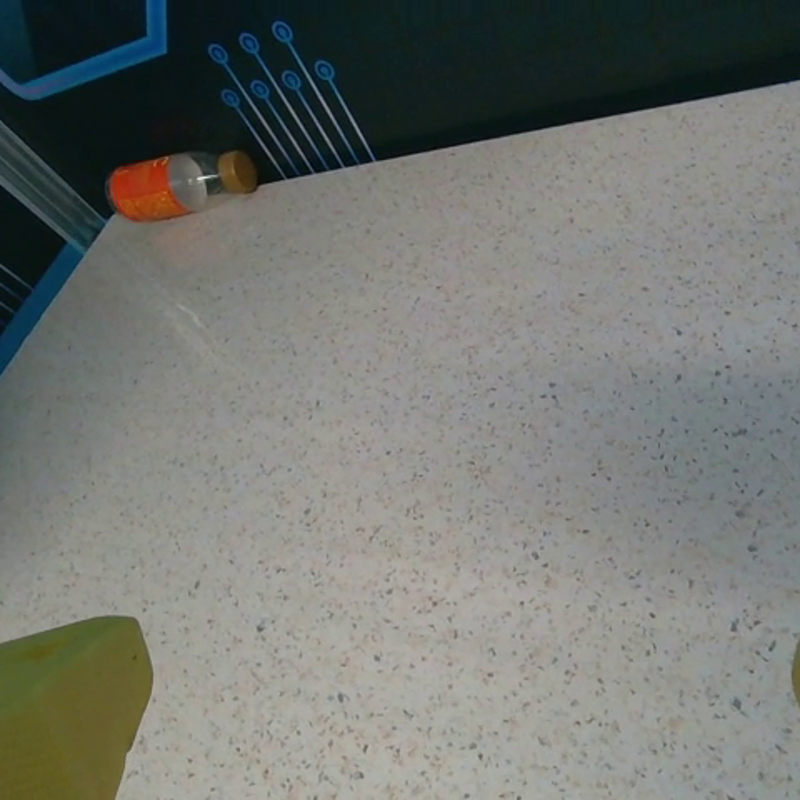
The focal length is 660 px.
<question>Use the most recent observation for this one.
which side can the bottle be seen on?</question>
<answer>left</answer>
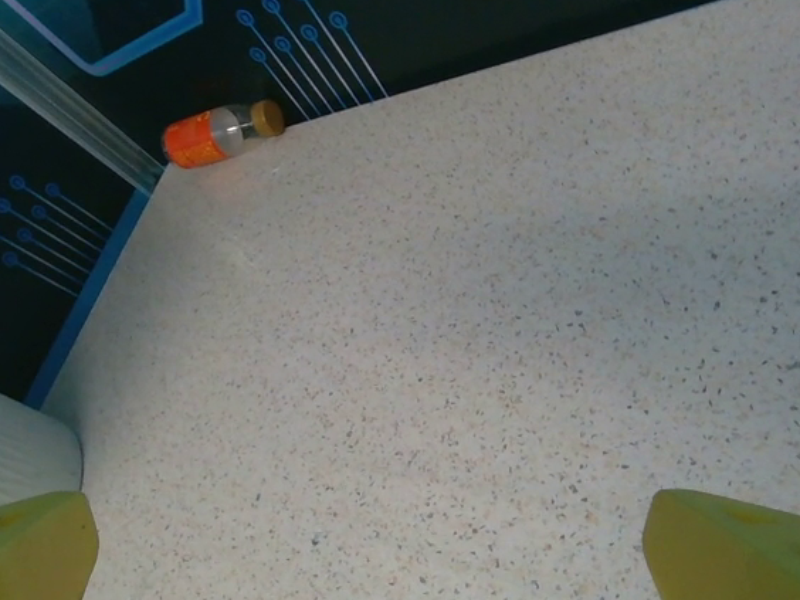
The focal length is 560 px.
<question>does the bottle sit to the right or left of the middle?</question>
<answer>left</answer>
